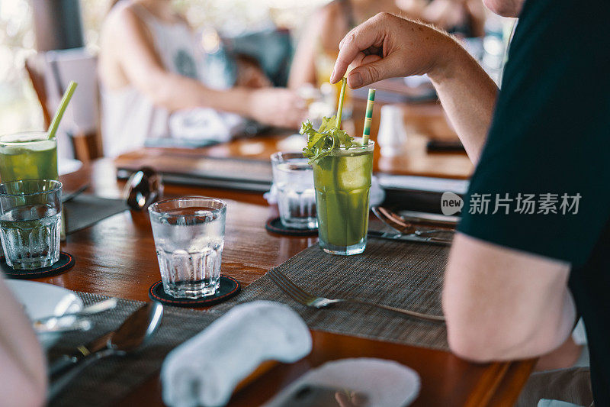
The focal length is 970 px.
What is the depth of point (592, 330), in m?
0.954
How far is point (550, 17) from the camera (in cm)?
80.4
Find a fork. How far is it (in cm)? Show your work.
Location: (327, 302)
Endpoints: (269, 276), (443, 321)
Size in the image = √((443 - 269)² + (321 - 276)²) = 180 px
Physical size ≈ 17.2 cm
Depth = focal length · physical size / size in the image = 970 · 17.2 / 180 = 92.7 cm
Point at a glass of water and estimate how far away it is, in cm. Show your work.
Location: (189, 244)
Endpoints: (187, 198), (192, 298)
Size in the image = √((192 - 187)² + (298 - 198)²) = 100 px
Physical size ≈ 9.6 cm
Depth = focal length · physical size / size in the image = 970 · 9.6 / 100 = 93.1 cm
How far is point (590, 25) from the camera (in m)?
0.802
